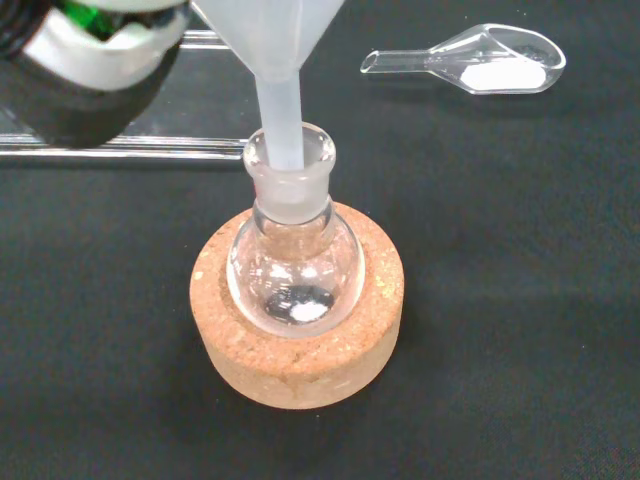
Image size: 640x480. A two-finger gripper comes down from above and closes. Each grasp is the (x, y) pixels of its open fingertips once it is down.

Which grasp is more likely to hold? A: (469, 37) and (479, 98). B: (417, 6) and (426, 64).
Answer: A

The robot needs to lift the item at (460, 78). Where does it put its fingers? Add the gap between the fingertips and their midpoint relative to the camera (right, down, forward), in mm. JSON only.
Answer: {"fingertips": [[447, 35], [455, 100]], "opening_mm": 57, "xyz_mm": [70, -95, 332]}

